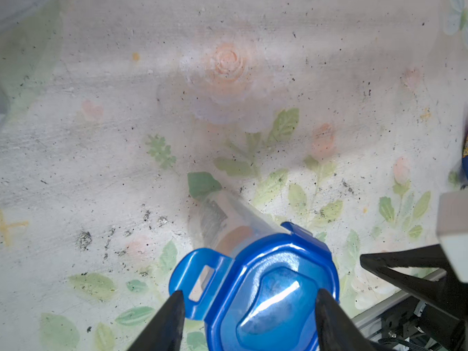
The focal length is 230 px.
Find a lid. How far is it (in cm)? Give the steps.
Position in the image: (254, 305)
Endpoints: (206, 333), (331, 256)
Span in pixels = √((331 - 206)² + (333 - 256)²) = 147 px
Physical span ≈ 8.3 cm
Distance from the camera = focal length × physical span / span in pixels = 230 × 8.3 / 147 = 13.0 cm
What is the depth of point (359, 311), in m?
0.39
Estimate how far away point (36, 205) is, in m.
0.20
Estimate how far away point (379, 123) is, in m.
0.34
